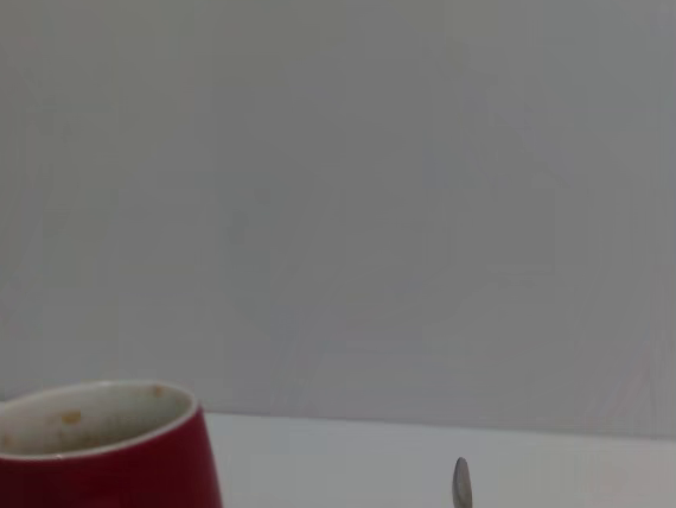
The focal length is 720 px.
Check whether the distance from the camera to the surface at [415, 23] exceeds 81 cm. True or false?
False.

Which one is closer up, the surface at [431, 424] or the surface at [663, 97]?
The surface at [663, 97].

Tell me the distance from the viewpoint to the surface at [586, 347].
44.6 cm.

Can you tell if the surface at [502, 21] is more than 60 cm away from the camera? True or false?
False.

What's the camera depth reading for the surface at [407, 312]?
46.6 cm.

From the camera, how far is the surface at [218, 272]?
49.1 cm.

Distance between the surface at [431, 424] and the surface at [218, 272] please
17.5 cm.

